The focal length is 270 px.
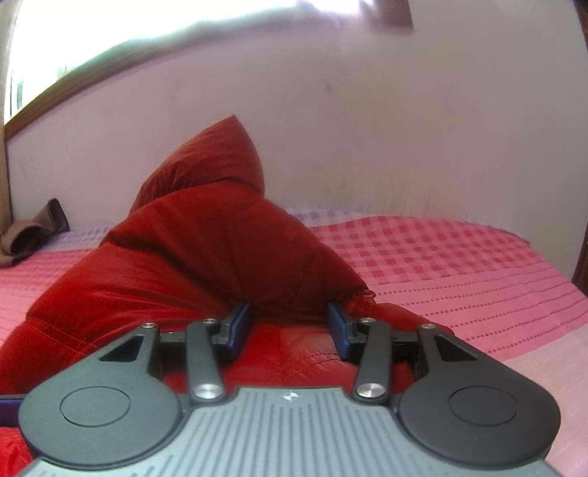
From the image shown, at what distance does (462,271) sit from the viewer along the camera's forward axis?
309 mm

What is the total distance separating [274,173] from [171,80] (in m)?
0.275

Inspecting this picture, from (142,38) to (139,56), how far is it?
0.043 m

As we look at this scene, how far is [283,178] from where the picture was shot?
0.474 m

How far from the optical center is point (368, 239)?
40.4cm

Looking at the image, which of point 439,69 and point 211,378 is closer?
point 211,378

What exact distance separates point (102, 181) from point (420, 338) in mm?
661

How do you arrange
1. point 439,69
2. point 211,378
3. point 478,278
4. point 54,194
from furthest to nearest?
point 54,194, point 439,69, point 478,278, point 211,378

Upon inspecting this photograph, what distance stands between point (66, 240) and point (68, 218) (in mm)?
79

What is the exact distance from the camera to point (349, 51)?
15.33 inches

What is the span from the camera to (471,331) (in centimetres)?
21.3

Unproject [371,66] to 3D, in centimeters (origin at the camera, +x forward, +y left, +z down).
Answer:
(39.3, -13.0, -28.7)

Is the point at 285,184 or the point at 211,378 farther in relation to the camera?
the point at 285,184

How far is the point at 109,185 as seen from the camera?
51.8 cm

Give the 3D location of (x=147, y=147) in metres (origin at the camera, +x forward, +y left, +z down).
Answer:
(0.481, 0.289, -0.183)

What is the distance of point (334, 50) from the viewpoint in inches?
15.44

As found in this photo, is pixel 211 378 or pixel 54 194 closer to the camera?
pixel 211 378

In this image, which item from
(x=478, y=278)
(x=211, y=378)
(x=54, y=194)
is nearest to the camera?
(x=211, y=378)

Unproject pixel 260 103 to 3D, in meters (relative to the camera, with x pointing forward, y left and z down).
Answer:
(0.437, 0.056, -0.230)

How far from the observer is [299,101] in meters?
0.429

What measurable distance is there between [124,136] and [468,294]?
2.109 ft

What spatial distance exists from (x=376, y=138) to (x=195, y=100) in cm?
32.7

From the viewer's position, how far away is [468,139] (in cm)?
40.2
